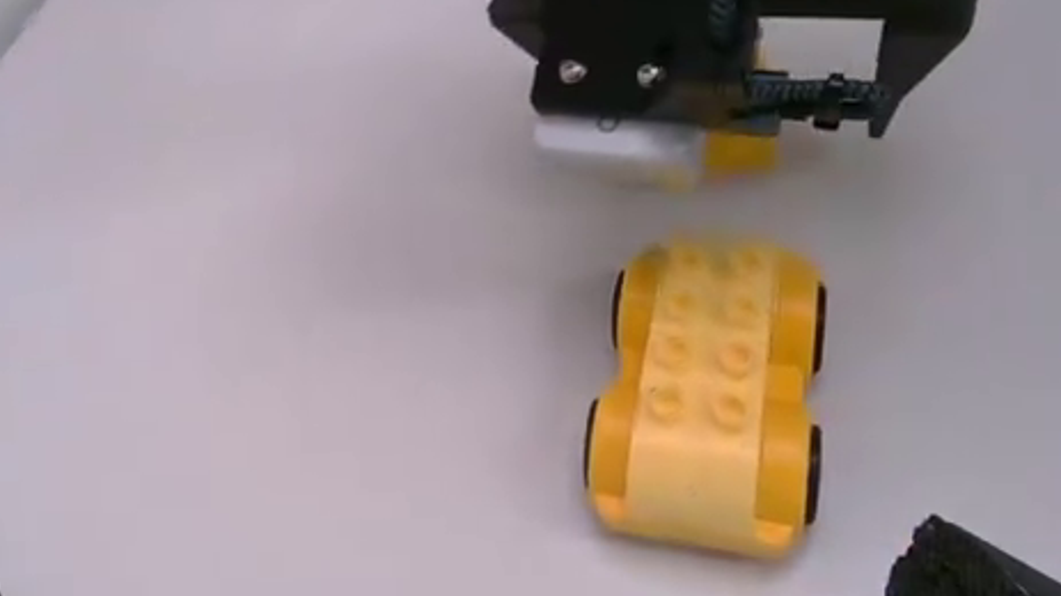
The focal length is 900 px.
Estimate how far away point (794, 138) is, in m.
0.333
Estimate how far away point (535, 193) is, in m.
0.347
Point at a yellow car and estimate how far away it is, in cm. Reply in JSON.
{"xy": [702, 436], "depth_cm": 22.5}
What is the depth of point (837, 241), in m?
0.299
